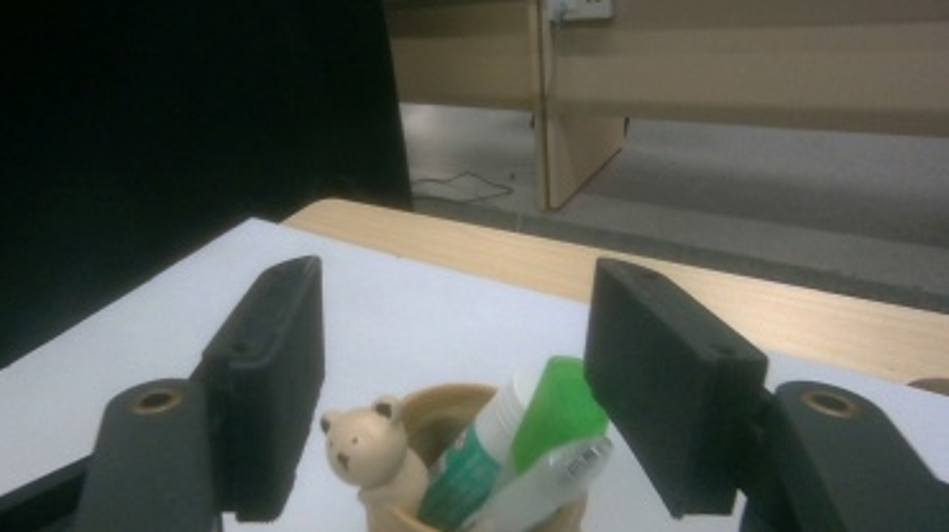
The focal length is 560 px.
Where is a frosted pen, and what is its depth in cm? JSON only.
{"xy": [548, 487], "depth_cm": 12.9}
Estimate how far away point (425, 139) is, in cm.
260.3
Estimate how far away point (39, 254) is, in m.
0.80
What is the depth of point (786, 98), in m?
1.31
